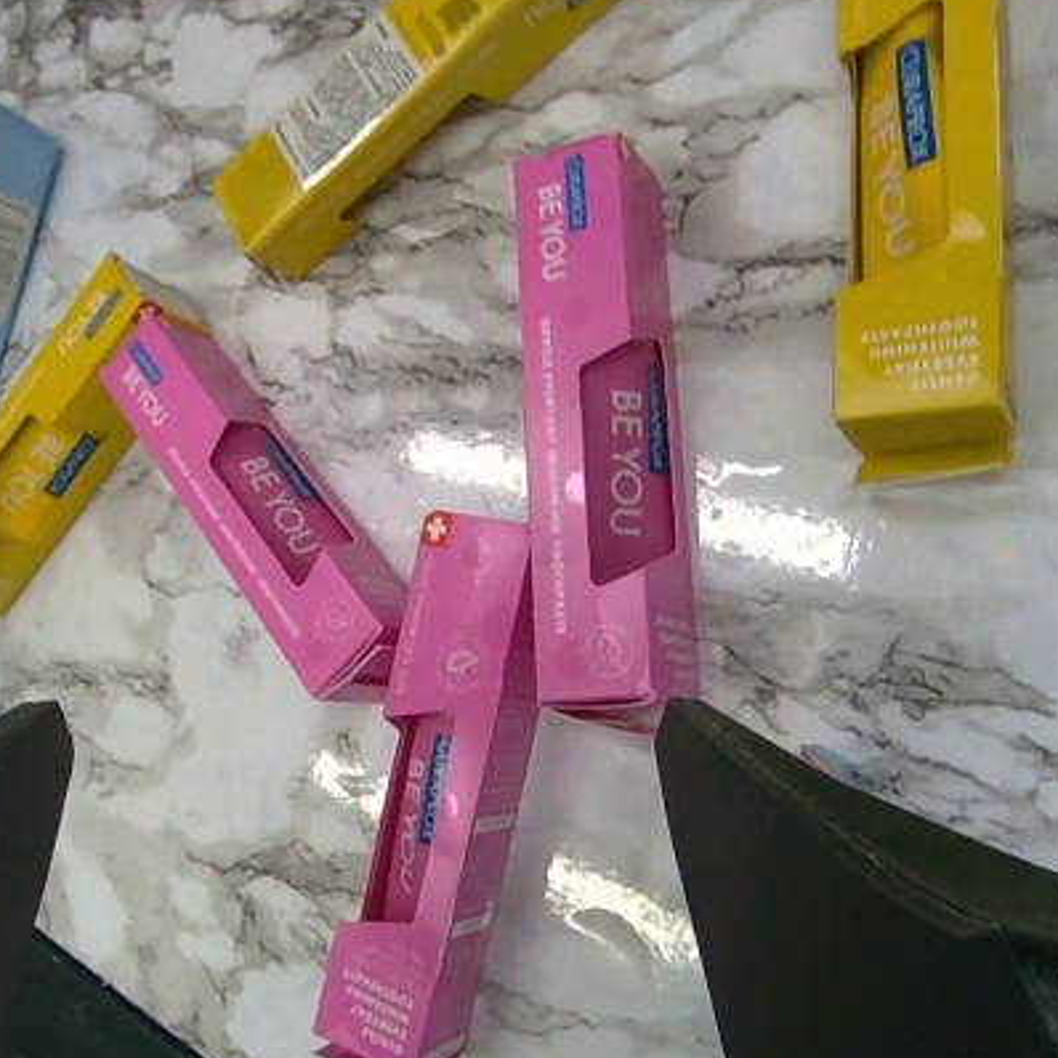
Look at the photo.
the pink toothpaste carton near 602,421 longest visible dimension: 16.1 cm.
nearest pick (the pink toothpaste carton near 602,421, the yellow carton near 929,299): The yellow carton.
